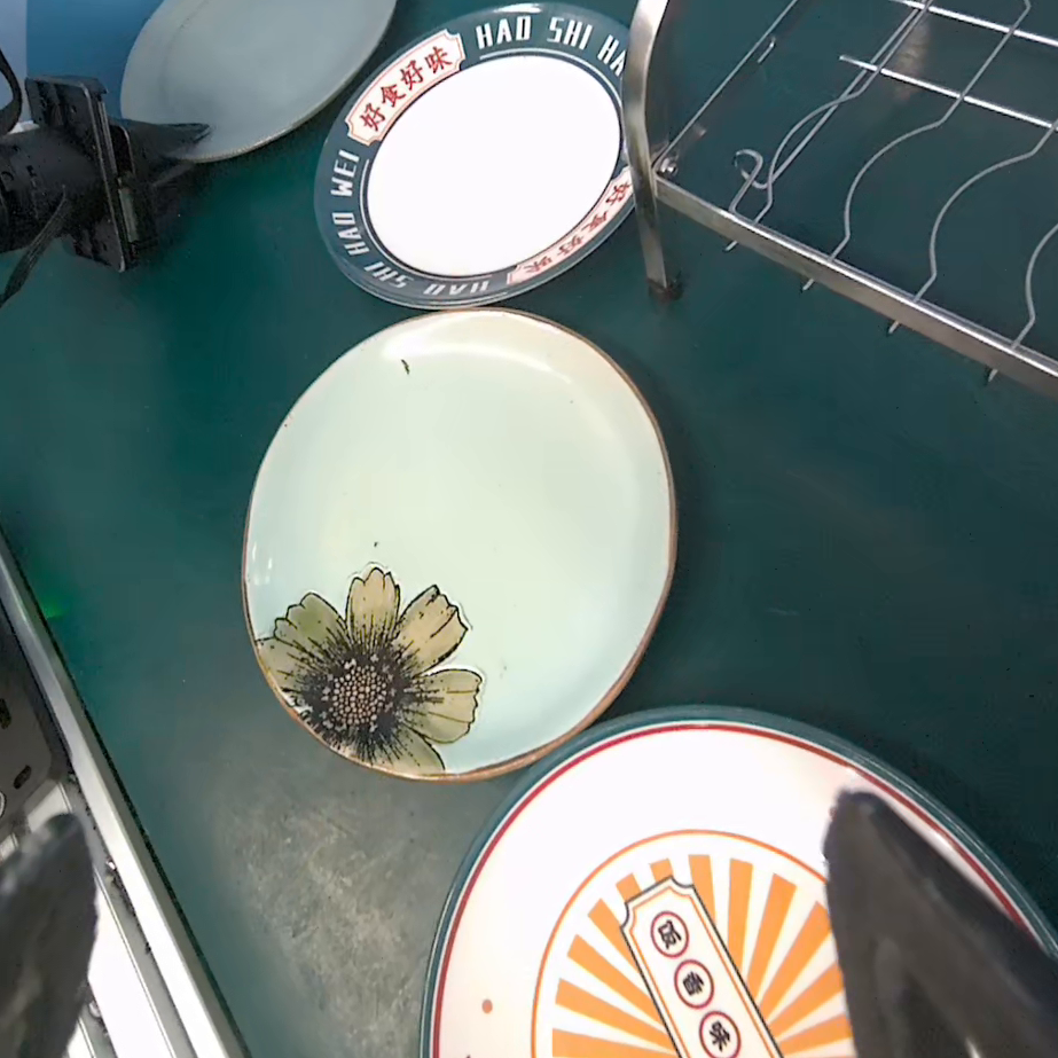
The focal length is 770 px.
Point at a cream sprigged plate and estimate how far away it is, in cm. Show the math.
Pixel: (460, 547)
Opposite edges: (459, 312), (459, 777)
Size in pixels = 777 - 312 = 465 px
Real size ≈ 20.0 cm
Distance from the camera = focal length · real size / size in pixels = 770 · 20.0 / 465 = 33.1 cm
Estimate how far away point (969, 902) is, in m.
0.08
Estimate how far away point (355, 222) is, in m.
0.46
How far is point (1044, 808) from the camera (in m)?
0.25
